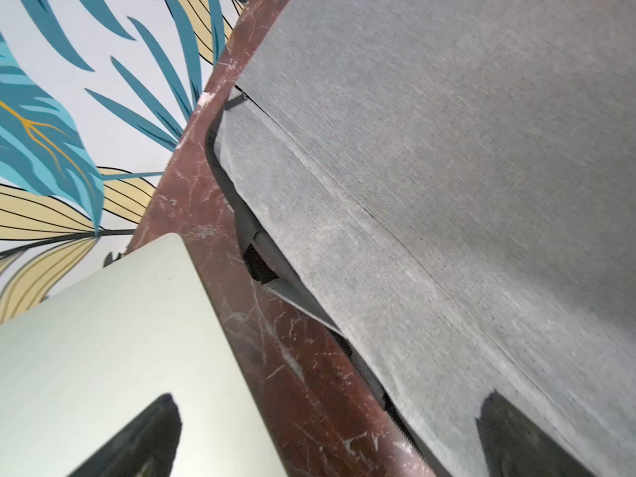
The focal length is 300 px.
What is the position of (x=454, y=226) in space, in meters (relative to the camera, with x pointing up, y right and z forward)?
(0.007, 0.083, 0.179)

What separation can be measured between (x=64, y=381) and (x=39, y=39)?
33.7 centimetres

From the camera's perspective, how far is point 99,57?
0.371 meters

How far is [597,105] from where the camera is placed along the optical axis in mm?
159

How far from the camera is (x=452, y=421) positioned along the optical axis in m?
0.160

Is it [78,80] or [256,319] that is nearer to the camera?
[256,319]

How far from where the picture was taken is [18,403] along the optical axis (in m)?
0.195

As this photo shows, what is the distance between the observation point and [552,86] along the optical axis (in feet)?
0.556

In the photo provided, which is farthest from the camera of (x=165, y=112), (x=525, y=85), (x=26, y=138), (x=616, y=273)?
(x=165, y=112)

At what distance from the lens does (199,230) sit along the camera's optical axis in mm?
354

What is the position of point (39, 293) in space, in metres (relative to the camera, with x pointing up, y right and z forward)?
(-0.072, -0.387, 0.438)

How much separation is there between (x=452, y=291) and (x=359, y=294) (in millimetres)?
56

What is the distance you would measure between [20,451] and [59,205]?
318mm

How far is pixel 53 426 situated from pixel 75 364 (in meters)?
0.032

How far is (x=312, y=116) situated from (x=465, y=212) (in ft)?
0.443

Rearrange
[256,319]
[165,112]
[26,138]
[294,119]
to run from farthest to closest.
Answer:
[165,112], [26,138], [256,319], [294,119]

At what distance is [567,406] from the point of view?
0.144 m

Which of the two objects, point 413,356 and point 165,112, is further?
point 165,112

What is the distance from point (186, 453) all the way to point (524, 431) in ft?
0.600

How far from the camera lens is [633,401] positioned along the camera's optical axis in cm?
13.5

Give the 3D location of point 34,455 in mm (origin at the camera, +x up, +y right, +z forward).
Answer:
(-118, -165, 184)

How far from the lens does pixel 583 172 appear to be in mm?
157

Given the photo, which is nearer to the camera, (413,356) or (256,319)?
(413,356)
